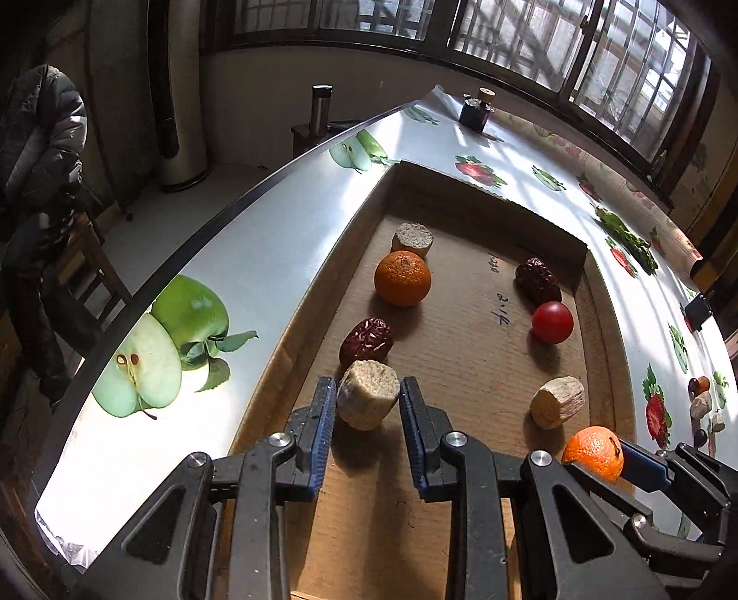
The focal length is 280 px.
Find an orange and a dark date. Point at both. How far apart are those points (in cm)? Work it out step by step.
Orange: at (401, 276), depth ≈ 15.3 cm
Dark date: at (370, 340), depth ≈ 13.5 cm
Gap in the image plane ≈ 3.7 cm
Depth gap = 15.3 - 13.5 = 1.8 cm
Total distance = √(gap in the image plane² + depth gap²) = √(3.7² + 1.8²) = 4.1 cm
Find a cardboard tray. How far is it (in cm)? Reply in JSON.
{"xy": [370, 540], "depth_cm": 9.6}
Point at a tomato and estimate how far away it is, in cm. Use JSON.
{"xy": [552, 317], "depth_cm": 15.7}
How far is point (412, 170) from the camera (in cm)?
21.7
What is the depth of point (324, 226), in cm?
19.7
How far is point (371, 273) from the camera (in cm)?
18.4
